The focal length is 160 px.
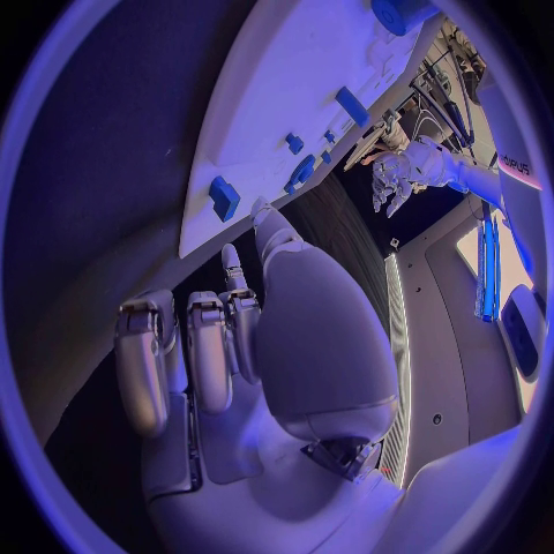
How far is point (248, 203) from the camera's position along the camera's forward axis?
0.225m

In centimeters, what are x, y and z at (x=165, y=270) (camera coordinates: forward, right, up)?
(16.6, -13.2, 0.6)

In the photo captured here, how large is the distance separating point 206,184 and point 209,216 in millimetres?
49

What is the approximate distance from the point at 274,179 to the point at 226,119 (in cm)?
17.1

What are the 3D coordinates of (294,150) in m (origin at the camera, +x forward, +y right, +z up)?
(0.123, 0.020, 0.092)

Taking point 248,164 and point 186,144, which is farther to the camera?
point 248,164

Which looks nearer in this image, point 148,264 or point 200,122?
point 200,122

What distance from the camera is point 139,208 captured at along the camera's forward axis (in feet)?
0.253

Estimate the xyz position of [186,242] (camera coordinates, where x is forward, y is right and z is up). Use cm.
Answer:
(15.7, -9.6, 3.0)

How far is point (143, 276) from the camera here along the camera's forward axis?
13.1 centimetres

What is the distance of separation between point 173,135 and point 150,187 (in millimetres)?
31

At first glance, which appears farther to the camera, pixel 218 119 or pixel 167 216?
pixel 167 216

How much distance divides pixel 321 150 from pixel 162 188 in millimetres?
321

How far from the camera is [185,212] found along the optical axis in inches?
4.83

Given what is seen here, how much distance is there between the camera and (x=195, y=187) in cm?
10.7

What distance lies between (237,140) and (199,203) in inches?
2.62

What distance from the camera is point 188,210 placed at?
12.2 cm

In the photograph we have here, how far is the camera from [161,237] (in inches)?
4.68

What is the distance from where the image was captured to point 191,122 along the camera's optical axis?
0.216ft

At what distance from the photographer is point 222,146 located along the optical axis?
0.076 m

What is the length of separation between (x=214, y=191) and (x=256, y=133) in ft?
0.180
